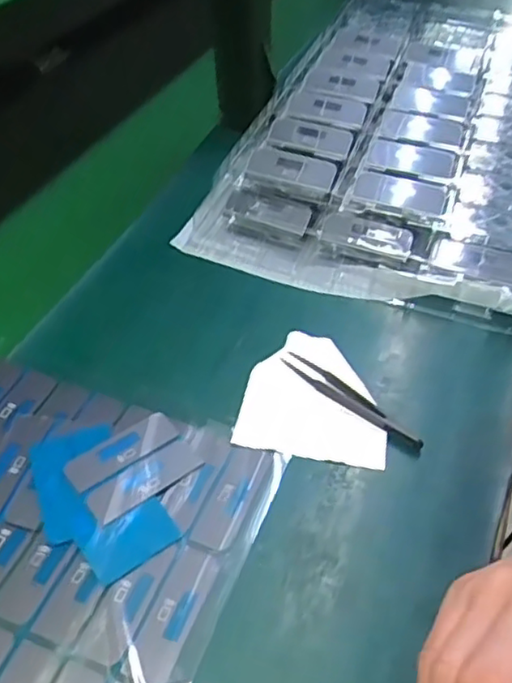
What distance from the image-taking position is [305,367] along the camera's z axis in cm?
44.5

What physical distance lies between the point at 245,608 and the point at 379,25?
73.0cm

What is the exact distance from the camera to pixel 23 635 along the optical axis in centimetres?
32.8

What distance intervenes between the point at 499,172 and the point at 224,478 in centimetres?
39.1

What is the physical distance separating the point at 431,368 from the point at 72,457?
0.823 ft

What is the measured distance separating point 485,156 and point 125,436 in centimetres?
42.3

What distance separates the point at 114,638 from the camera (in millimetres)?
327

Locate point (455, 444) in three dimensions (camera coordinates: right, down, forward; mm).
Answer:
(129, 66, 412)

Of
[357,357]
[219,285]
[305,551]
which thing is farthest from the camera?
[219,285]

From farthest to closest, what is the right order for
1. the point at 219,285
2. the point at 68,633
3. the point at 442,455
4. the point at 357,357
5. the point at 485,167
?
the point at 485,167 → the point at 219,285 → the point at 357,357 → the point at 442,455 → the point at 68,633

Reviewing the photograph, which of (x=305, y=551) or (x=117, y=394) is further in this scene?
(x=117, y=394)

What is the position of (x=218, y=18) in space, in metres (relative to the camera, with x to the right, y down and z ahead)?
(-0.041, -0.352, 0.700)

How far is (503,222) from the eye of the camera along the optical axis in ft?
1.74

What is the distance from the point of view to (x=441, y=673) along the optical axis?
0.21m

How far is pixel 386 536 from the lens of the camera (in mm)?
370

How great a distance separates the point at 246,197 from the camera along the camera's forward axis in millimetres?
542

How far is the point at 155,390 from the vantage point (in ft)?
1.45

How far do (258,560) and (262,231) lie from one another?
28.3 centimetres

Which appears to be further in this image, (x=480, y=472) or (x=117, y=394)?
(x=117, y=394)

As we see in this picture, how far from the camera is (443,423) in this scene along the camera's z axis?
41.9 centimetres

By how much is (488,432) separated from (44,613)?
0.943 ft

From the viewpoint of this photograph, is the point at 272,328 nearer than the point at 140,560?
No

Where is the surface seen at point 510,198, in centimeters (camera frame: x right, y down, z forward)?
(22.3, -12.5, 55.5)
